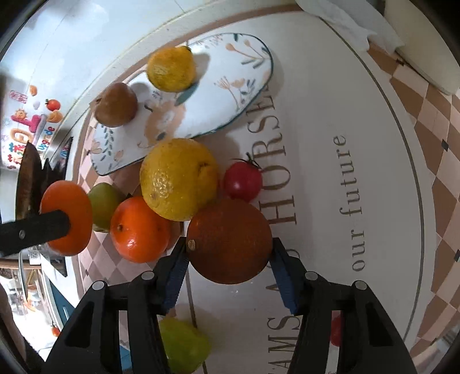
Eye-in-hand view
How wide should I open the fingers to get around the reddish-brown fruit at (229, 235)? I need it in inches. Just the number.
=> 2.0
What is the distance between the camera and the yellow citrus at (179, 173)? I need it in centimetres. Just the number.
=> 10.5
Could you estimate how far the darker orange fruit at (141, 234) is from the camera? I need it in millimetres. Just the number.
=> 129
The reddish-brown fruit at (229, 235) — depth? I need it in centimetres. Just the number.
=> 9.3
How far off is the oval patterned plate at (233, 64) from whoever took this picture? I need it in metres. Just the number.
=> 0.159
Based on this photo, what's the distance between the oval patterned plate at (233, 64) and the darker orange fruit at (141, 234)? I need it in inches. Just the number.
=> 7.7
